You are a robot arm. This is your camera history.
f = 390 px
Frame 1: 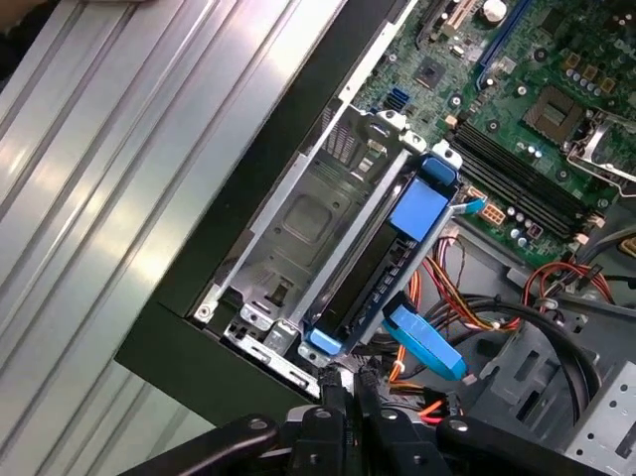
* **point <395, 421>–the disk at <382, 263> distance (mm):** 112
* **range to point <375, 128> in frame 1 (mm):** 217
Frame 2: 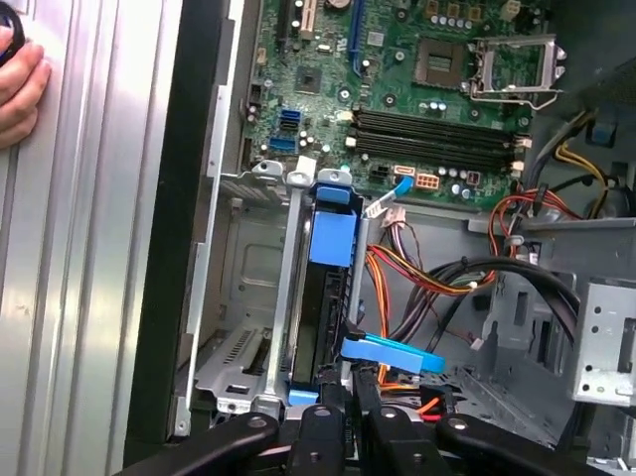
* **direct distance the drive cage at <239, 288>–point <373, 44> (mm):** 251
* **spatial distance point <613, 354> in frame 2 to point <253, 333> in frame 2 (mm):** 245
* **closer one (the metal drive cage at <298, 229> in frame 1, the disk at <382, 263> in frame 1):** disk
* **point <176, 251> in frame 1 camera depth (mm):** 367
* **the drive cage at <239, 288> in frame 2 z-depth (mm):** 362
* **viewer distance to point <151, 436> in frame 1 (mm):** 368
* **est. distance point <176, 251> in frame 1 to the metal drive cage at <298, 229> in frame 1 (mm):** 117
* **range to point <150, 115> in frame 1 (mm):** 364
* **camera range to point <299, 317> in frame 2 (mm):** 209
